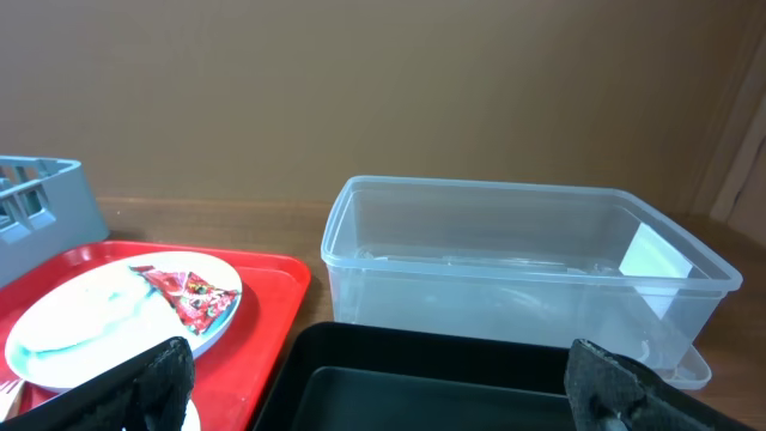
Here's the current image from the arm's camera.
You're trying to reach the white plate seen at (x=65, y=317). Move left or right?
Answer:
Hmm, left.
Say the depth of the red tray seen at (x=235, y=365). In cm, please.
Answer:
It's 32.2 centimetres away.
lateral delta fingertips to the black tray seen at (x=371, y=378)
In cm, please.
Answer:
Should be 0.7 centimetres to the left.
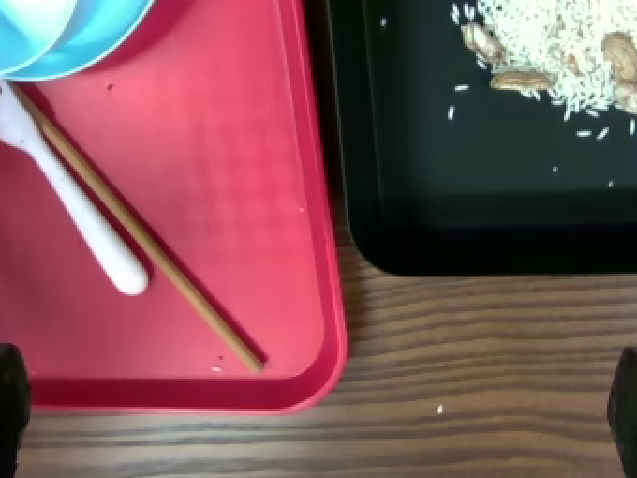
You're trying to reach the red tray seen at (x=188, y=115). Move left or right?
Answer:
Hmm, left.
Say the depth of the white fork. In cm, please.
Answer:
It's 33.9 centimetres away.
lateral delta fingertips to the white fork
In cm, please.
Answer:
Should be 17.2 centimetres to the left.
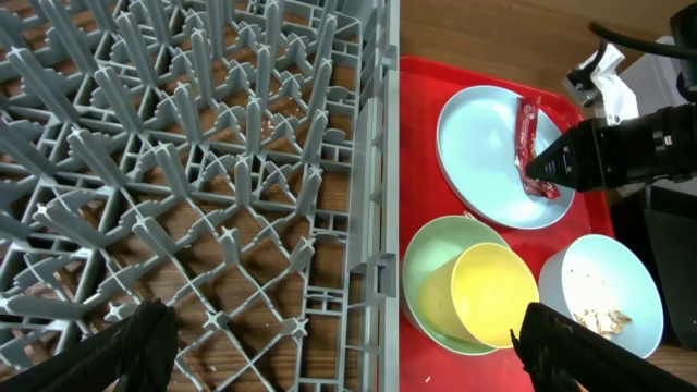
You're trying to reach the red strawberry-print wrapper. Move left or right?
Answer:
Hmm, right.
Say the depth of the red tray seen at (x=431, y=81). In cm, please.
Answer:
It's 44.6 centimetres away.
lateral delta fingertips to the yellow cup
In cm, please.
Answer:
Should be 11.7 centimetres to the right.
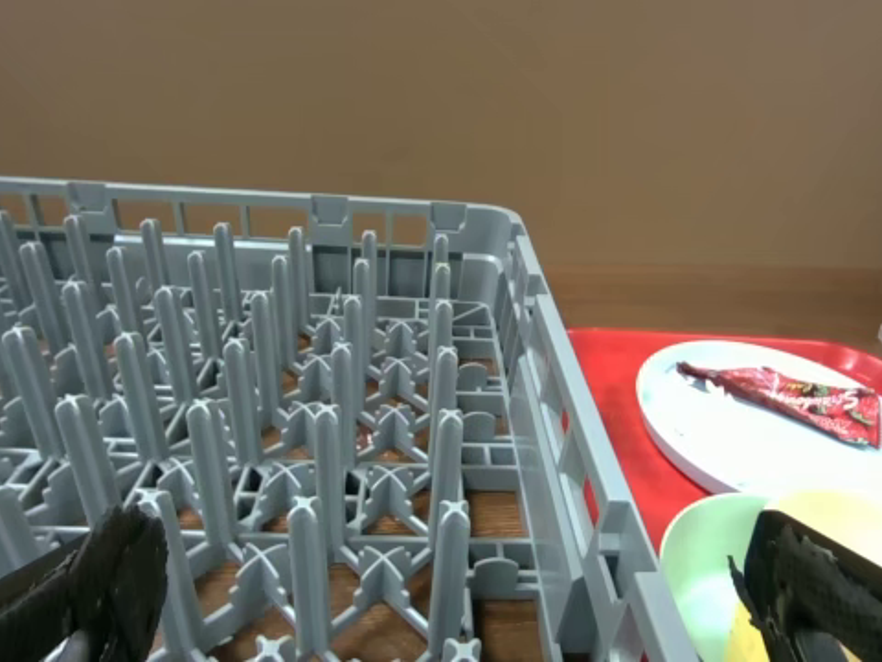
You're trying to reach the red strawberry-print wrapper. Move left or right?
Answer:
Hmm, right.
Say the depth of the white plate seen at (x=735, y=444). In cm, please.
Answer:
It's 38.8 centimetres away.
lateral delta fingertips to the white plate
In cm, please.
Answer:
Should be 18.2 centimetres to the right.
